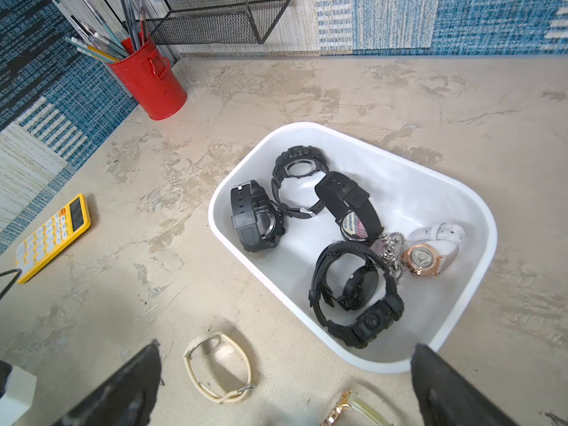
Would the gripper's fingertips need to travel more than 50 centimetres in a straight line to reach the white storage box at (418, 197)? (yes/no) No
what move in the camera's directions, left/right, up/down and forward/back, gets the white storage box at (418, 197) to where the black watch at (302, 158) is? 11.2 centimetres to the left, 4.8 centimetres up and 5.2 centimetres forward
